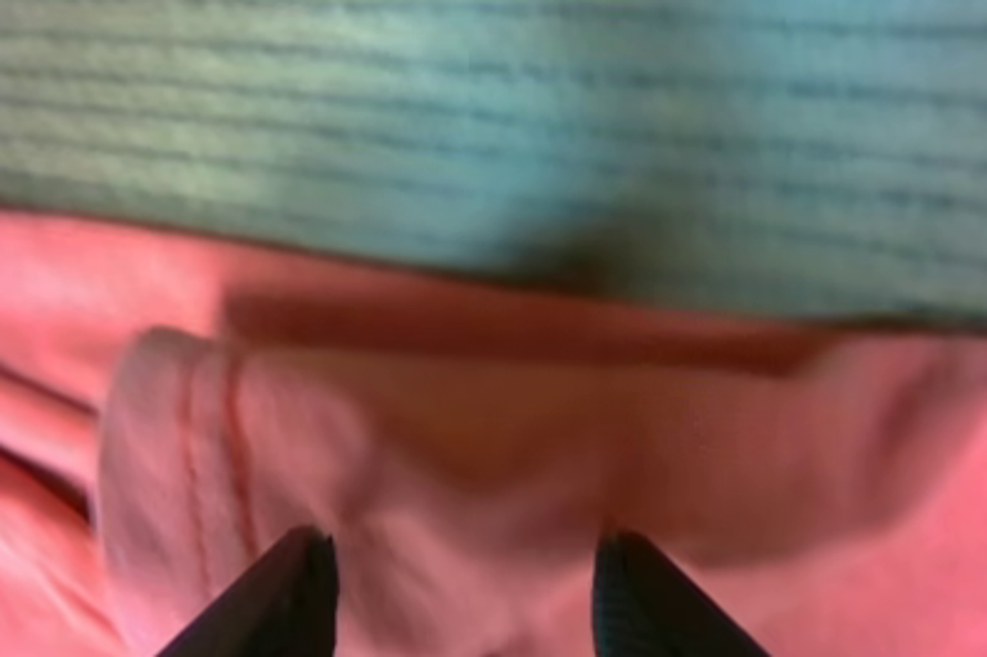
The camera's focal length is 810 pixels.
Prompt: In the camera image, which side of the fabric located at (824,73) is the gripper on: left or right?
Response: left

Prompt: In the photo, do the fingertips sit to the right or to the left of the red cloth located at (956,507)?
Response: left

Prompt: Which direction on screen, down or up, brings the fabric located at (824,73) to the red cloth located at (956,507)?
Response: down

